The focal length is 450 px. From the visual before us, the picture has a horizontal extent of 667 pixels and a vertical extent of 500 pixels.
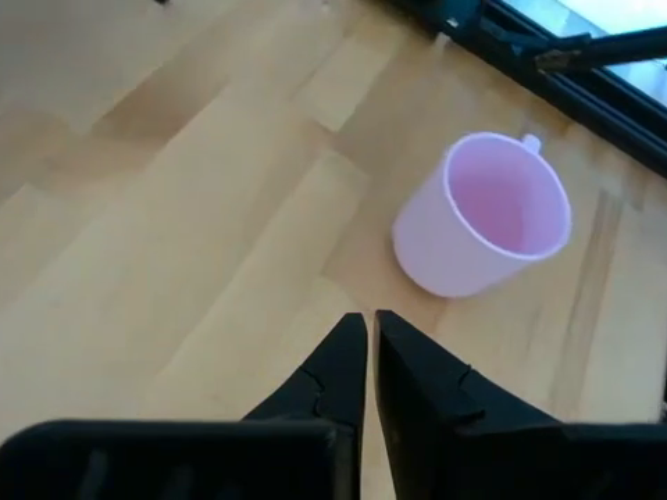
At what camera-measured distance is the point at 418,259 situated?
310 millimetres

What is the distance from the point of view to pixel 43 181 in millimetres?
281

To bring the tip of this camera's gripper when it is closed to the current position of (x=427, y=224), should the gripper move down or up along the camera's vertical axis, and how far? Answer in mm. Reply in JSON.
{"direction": "up", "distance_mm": 36}

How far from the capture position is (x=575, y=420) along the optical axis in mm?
328

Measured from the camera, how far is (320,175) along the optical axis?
34.9 cm

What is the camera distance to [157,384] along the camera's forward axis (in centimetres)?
25.4

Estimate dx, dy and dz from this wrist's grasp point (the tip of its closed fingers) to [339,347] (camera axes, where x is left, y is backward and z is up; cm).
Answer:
(0.5, 2.8, 0.2)

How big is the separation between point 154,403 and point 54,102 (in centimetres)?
21.9

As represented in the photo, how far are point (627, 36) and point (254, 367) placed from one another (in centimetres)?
42.0

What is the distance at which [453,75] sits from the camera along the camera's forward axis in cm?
44.7

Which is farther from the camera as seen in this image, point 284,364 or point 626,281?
point 626,281

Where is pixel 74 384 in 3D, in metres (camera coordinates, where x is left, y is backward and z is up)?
(0.143, -0.241, -0.074)

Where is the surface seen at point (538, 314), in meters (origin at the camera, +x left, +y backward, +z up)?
(-0.160, -0.357, -0.051)

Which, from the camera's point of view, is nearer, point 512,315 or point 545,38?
point 512,315

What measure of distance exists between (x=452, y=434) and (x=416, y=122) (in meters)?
0.378

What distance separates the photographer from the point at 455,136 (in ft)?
1.349

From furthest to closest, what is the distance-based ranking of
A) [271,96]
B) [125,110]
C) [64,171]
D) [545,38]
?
[545,38] > [271,96] > [125,110] > [64,171]

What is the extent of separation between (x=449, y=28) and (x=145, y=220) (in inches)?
14.03

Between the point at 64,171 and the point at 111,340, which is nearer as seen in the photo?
the point at 111,340

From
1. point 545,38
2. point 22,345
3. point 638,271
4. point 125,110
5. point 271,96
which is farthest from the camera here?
point 545,38

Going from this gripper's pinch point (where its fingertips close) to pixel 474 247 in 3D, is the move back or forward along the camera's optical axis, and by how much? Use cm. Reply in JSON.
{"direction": "forward", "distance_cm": 16.1}

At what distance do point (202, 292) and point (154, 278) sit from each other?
3.0 centimetres

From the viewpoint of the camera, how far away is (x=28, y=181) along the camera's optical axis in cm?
27.8

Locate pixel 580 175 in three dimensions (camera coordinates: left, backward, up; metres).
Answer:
(-0.237, -0.440, 0.072)

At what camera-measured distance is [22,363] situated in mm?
237

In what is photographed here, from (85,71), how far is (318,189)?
7.57 inches

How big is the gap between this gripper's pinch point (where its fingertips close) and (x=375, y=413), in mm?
195
